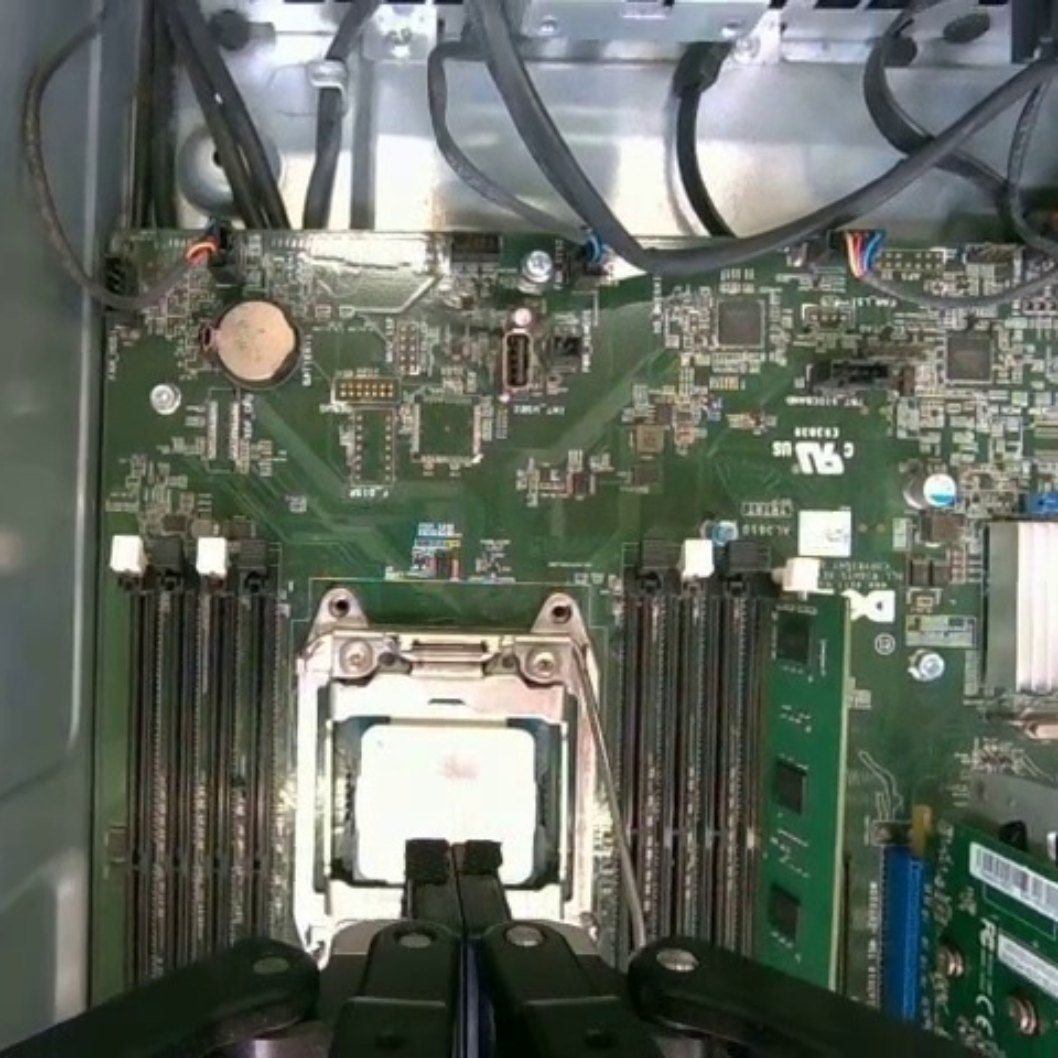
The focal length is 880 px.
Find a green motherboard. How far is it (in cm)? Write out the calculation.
Pixel: (754, 468)
Edge pixels: (100, 608), (985, 644)
Size in pixels = √((985 - 100)² + (644 - 608)²) = 886 px
True size ≈ 22.5 cm
Depth = focal length × true size / size in pixels = 880 × 22.5 / 886 = 22.3 cm
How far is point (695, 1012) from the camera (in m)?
0.101
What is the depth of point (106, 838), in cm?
22.2
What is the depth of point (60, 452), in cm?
20.7
